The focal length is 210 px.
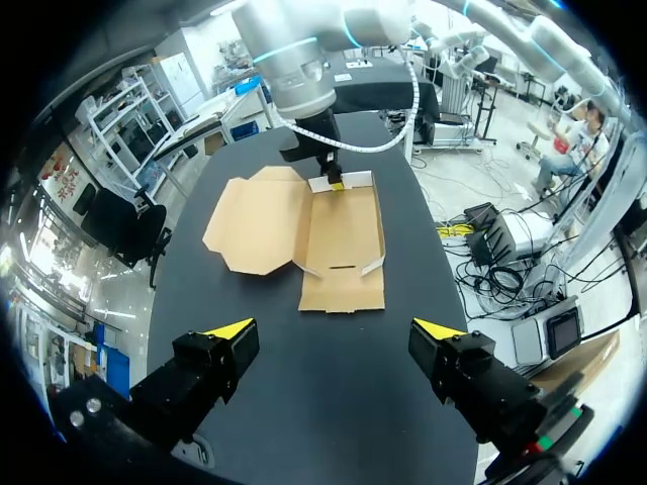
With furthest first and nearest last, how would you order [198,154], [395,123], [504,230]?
[198,154] > [395,123] > [504,230]

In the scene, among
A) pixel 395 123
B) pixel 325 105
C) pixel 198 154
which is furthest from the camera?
pixel 198 154

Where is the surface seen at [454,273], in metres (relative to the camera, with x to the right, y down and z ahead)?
(0.640, 0.123, 0.988)

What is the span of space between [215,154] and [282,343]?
31.83 inches

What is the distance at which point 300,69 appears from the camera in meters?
0.210

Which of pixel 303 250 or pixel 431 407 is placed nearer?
pixel 431 407

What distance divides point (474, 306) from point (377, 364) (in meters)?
0.882

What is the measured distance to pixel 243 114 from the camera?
278.5 cm

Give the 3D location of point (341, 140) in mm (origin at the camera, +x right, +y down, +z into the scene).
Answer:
(25, -331, 586)

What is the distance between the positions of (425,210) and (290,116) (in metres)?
0.312

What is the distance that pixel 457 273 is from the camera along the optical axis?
982mm

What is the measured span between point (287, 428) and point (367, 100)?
4.523ft

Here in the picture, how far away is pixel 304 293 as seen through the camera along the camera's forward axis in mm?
361

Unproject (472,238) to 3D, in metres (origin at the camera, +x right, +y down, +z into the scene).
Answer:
(0.800, -0.063, 1.031)

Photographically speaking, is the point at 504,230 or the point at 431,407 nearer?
the point at 431,407

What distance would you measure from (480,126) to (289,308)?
2.631 m

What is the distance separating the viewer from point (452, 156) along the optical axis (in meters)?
1.549

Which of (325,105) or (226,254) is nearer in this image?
(325,105)

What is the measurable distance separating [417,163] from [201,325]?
1756 mm

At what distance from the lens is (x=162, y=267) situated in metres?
0.466

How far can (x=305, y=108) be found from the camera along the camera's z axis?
0.262 metres

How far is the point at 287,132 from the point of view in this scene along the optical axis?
0.682 meters

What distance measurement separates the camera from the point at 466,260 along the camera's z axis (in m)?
1.002
